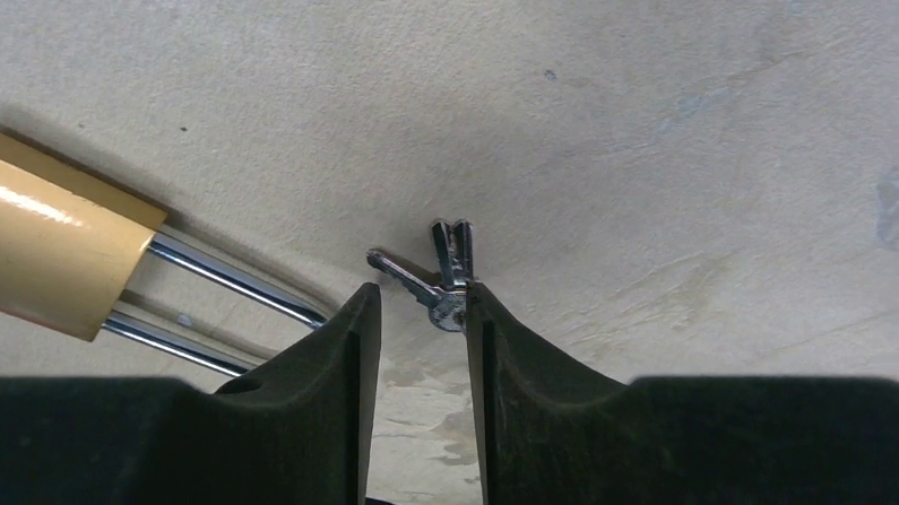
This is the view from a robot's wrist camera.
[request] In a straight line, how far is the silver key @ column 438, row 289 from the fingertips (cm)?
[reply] 0.6 centimetres.
